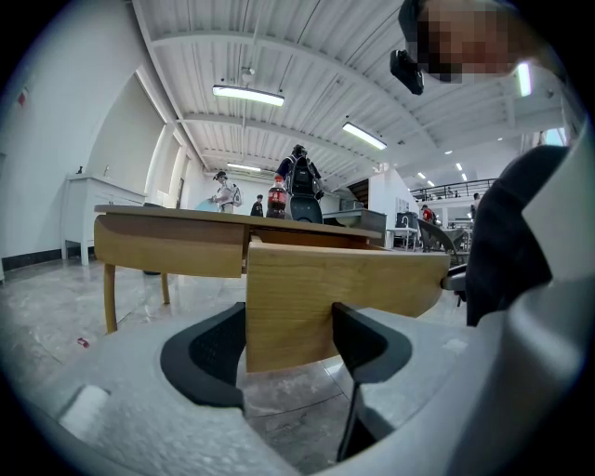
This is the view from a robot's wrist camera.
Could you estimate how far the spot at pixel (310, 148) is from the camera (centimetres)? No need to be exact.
approx. 376cm
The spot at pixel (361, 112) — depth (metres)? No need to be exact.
approx. 2.12m
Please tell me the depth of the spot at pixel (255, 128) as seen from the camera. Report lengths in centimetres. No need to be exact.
approx. 269cm
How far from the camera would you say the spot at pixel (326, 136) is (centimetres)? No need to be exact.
approx. 310cm
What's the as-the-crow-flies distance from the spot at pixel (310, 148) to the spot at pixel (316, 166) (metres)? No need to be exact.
approx. 1.21m
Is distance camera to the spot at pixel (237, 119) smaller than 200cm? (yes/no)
no
